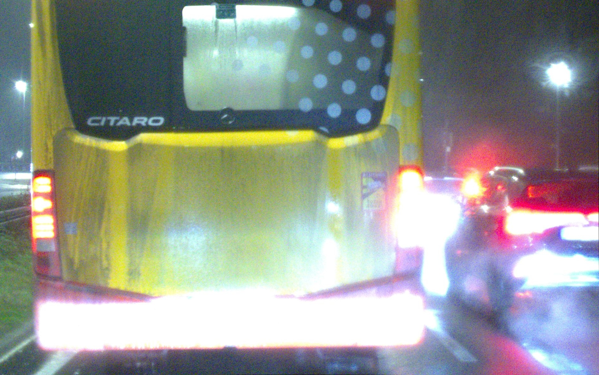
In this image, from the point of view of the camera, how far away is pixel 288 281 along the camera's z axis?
21.4 ft

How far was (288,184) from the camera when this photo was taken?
6.52 metres

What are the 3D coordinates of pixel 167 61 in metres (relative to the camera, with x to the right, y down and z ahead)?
(-0.80, -0.74, 6.54)

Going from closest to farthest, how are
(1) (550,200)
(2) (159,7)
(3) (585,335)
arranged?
(2) (159,7), (3) (585,335), (1) (550,200)

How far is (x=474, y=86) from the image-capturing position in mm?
47169

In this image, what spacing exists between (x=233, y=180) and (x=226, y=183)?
0.05 metres

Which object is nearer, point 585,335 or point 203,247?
point 203,247

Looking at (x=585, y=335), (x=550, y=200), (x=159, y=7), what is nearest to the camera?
(x=159, y=7)

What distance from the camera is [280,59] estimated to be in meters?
6.52

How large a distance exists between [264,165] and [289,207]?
0.30 meters

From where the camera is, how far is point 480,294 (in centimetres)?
1105

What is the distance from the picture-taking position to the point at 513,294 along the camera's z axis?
1116cm

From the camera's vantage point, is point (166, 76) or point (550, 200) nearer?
point (166, 76)

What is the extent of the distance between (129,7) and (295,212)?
1597 mm

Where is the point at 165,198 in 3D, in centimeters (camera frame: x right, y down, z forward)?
(-80, 9, 652)

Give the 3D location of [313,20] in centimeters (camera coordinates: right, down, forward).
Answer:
(10, -99, 656)

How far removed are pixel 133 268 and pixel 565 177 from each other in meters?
5.99

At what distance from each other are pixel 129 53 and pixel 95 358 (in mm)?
1859

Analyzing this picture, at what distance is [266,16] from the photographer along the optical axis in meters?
6.56

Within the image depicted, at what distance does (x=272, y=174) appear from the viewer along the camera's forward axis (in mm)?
6543

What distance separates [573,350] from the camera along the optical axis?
9333 mm

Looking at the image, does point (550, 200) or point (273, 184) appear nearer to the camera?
point (273, 184)

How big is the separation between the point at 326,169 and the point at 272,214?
1.41 ft
